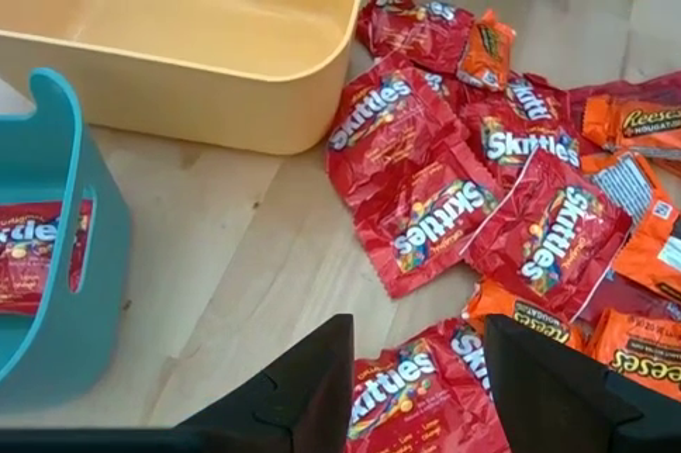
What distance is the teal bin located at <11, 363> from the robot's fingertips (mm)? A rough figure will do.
134
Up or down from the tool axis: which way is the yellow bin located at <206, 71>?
up
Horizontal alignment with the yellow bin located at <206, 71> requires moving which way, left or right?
left
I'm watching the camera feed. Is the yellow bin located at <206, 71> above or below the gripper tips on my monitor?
above
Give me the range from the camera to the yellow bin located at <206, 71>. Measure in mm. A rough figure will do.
194
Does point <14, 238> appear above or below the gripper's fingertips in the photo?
above
